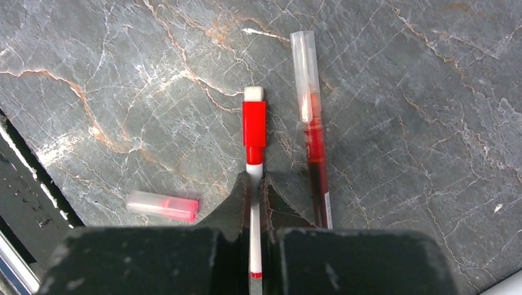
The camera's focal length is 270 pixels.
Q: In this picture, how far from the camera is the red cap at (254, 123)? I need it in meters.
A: 0.136 m
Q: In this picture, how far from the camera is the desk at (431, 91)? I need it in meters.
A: 0.137 m
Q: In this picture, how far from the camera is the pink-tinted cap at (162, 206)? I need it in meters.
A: 0.158 m
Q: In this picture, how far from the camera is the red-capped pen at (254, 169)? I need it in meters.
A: 0.142 m
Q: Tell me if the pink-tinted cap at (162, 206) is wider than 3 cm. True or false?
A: false
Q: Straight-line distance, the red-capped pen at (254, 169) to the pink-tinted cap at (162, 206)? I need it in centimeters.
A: 6.2 cm
